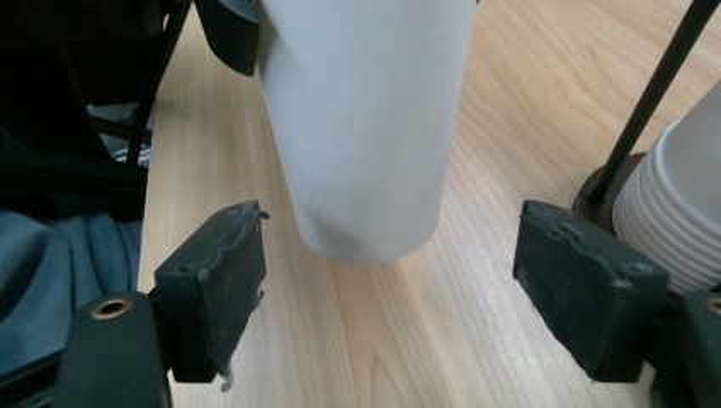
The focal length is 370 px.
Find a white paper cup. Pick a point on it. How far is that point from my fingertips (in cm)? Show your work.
Where the fingertips would meet: at (388, 225), depth ≈ 11.2 cm
White paper cup: at (361, 60), depth ≈ 8.5 cm
Ahead = object depth − fingertip depth = 8.5 − 11.2 = -2.7 cm
Right of the fingertips ≈ -0.8 cm
Down from the fingertips ≈ -4.0 cm
Total distance = √(ahead² + right² + down²) = √((-2.7)² + (-0.8)² + (-4.0)²) = 4.9 cm
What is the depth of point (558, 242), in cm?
7.8
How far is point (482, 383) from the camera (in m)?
0.165
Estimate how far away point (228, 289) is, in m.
0.078
